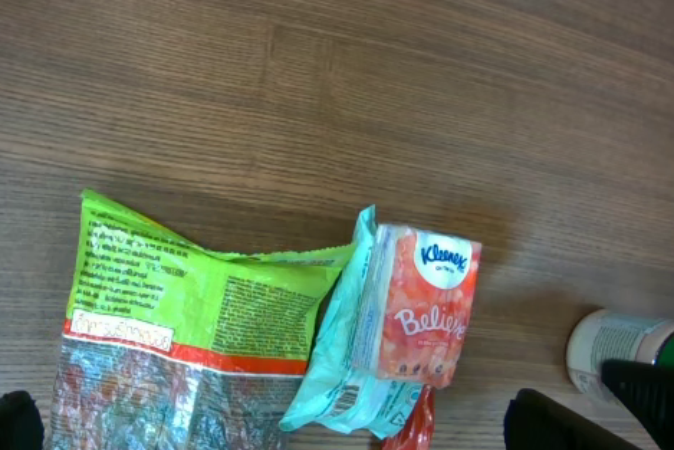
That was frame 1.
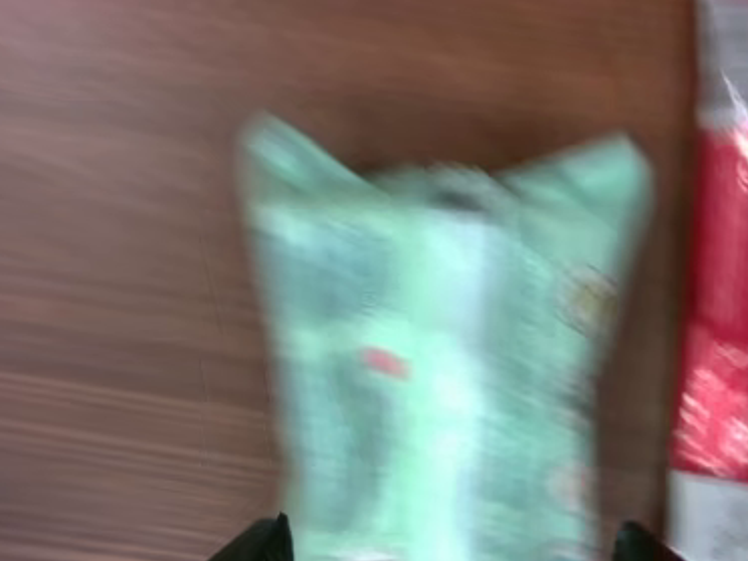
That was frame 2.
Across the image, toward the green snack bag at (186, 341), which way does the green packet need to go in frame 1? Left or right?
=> Left.
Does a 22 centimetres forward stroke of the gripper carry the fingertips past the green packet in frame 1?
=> Yep.
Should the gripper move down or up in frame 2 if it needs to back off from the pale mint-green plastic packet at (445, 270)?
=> Down.
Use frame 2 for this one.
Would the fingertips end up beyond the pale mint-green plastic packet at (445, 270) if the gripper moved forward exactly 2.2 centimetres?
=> Nope.
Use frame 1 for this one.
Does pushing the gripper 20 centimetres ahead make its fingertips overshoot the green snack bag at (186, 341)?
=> Yep.
